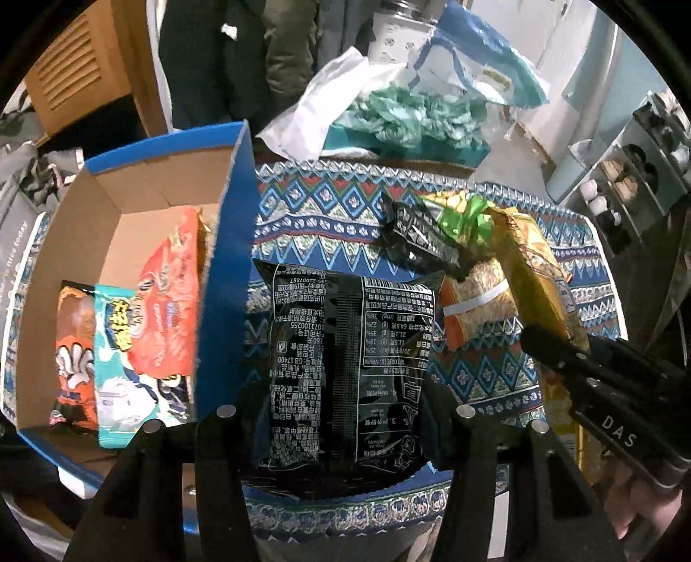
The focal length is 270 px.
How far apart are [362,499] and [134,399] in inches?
8.37

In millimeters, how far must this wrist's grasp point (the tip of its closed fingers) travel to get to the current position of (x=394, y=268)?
172

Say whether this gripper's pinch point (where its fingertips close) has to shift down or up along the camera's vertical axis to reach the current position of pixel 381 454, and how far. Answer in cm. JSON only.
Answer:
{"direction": "down", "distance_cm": 2.6}

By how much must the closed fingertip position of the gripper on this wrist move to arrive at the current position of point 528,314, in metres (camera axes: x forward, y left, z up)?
(0.009, -0.118, 0.020)

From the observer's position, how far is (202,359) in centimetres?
11.9

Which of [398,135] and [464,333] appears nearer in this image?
[464,333]

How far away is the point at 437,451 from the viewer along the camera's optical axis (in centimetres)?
6.6

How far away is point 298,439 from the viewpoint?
8.3cm

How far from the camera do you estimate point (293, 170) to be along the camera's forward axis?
292 millimetres

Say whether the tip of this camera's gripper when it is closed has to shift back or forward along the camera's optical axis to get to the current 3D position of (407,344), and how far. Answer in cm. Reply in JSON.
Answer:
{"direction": "back", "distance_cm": 3.4}

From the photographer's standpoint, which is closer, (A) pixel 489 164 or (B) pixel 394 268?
(B) pixel 394 268

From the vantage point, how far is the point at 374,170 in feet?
1.030

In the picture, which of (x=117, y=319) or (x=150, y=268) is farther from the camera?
(x=150, y=268)

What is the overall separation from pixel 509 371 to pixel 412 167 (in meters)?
0.392

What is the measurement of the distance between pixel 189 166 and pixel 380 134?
11.40 inches

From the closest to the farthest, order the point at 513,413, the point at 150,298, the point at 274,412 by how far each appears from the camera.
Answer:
the point at 274,412 < the point at 150,298 < the point at 513,413

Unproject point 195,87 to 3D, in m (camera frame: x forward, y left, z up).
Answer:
(0.318, 0.272, 0.371)

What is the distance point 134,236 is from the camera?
258 mm

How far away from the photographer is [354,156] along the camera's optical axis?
41.5 cm

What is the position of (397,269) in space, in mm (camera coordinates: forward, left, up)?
(283, -57, 24)

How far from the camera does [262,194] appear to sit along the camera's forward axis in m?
0.294

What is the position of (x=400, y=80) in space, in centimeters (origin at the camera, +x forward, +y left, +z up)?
(43.6, -12.3, 46.1)

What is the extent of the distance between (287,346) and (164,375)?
12.0cm

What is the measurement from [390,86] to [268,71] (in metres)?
0.215

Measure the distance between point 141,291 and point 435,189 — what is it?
0.359 metres

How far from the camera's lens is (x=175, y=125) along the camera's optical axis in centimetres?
37.2

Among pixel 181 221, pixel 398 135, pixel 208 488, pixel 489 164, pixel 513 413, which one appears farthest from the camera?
pixel 489 164
